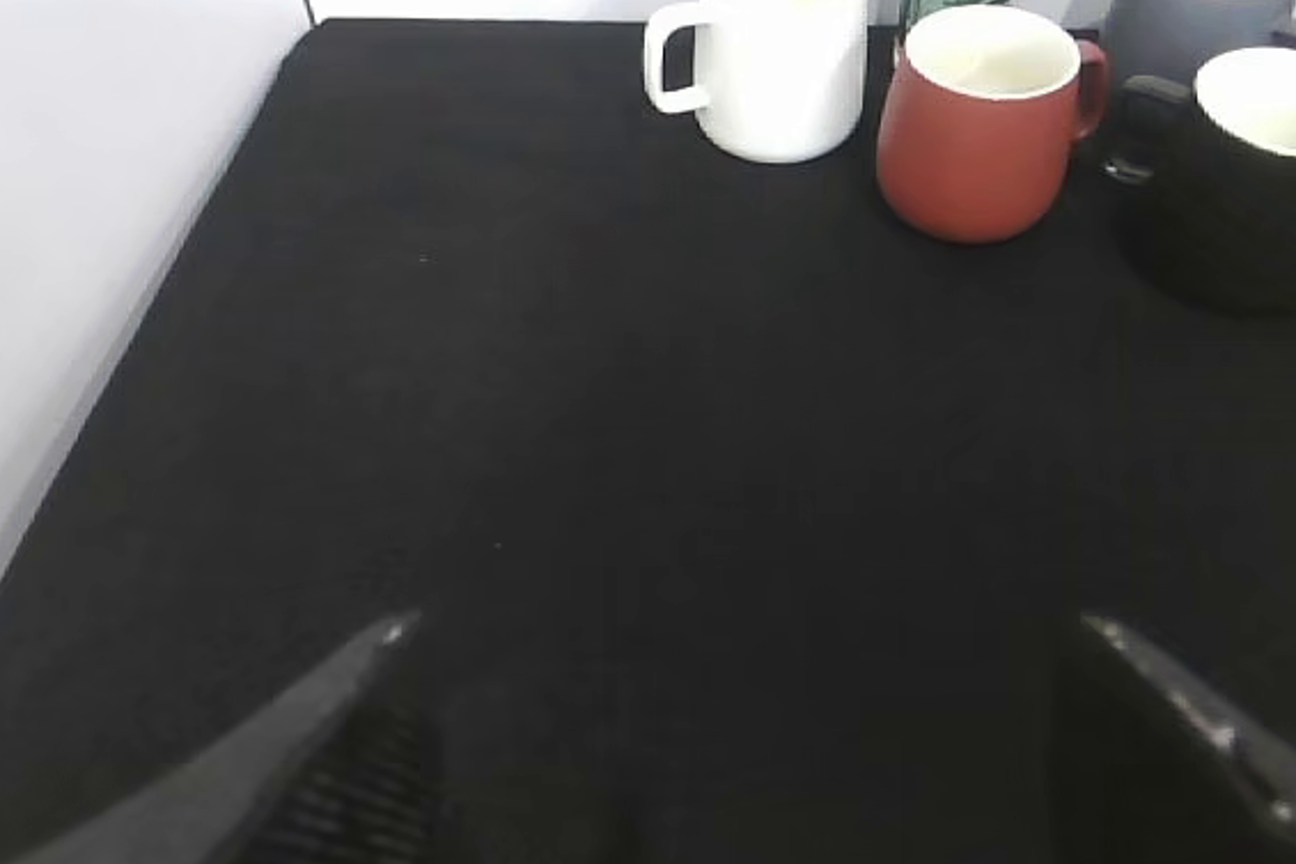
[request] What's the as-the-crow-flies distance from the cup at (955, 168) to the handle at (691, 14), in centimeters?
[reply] About 15.3 centimeters, straight-line.
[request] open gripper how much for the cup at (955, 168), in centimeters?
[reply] 8.4 centimeters wide.
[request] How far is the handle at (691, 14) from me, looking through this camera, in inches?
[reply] Somewhere near 21.5 inches.
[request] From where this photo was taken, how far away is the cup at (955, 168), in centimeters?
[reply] Maybe 49.5 centimeters.
